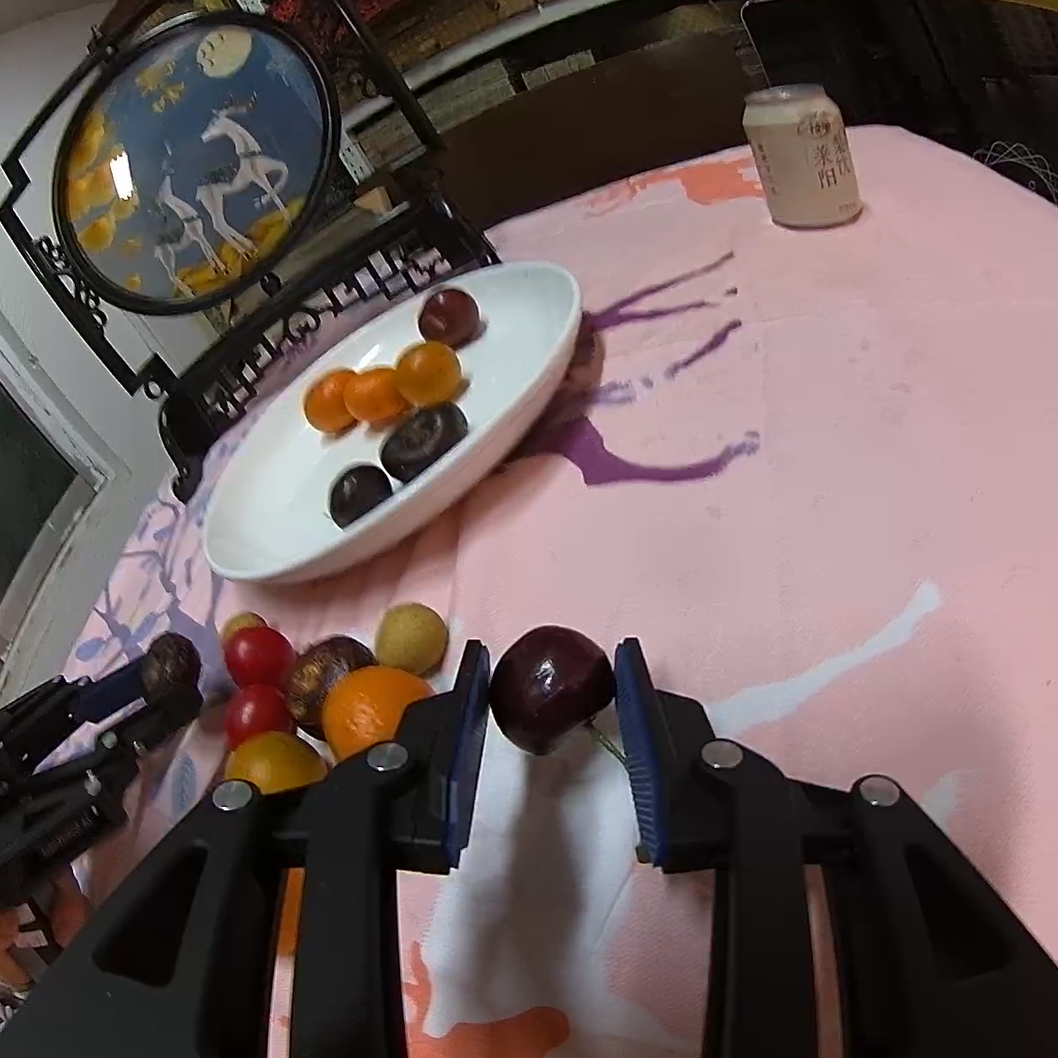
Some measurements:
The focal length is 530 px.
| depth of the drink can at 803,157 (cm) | 23.0 |
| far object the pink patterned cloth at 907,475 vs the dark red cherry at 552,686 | pink patterned cloth |
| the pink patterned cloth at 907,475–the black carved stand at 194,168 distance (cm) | 56.0 |
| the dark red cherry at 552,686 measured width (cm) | 3.1 |
